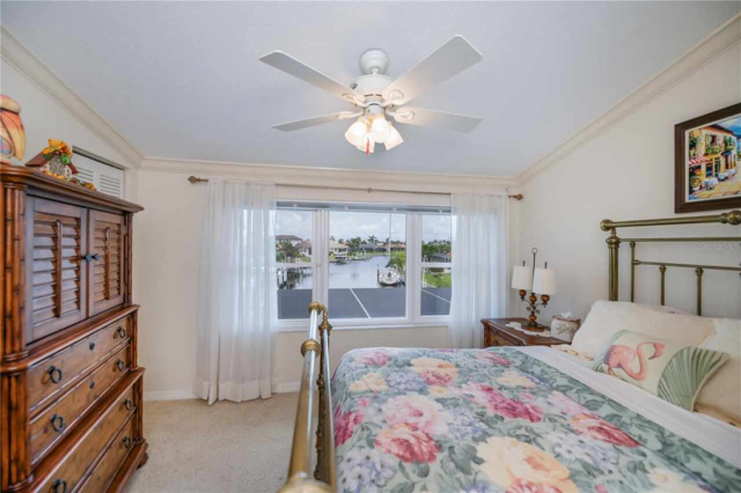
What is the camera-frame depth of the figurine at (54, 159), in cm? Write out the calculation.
Edges: (26, 161), (77, 180)
Real size parallel to the image plane ≈ 23.2 cm
Size in pixels = √((77 − 26)² + (180 − 161)²) = 54 px
Focal length ≈ 290 px
Depth = focal length × real size ÷ size in pixels = 290 × 23.2 ÷ 54 = 124.6 cm
